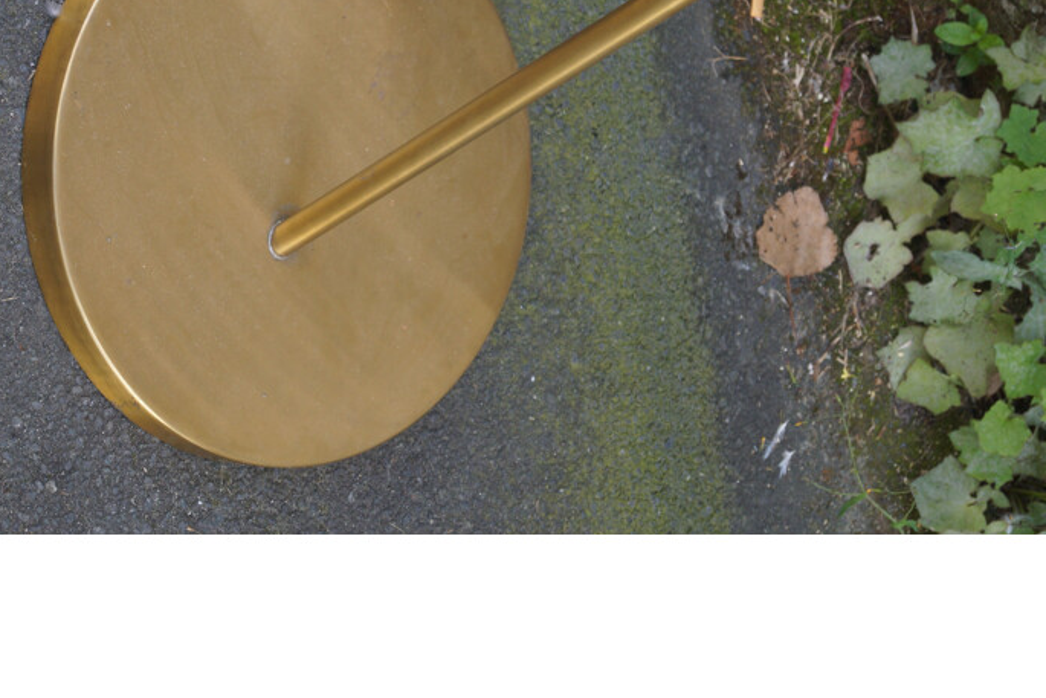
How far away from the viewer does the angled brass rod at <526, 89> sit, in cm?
77.2 centimetres

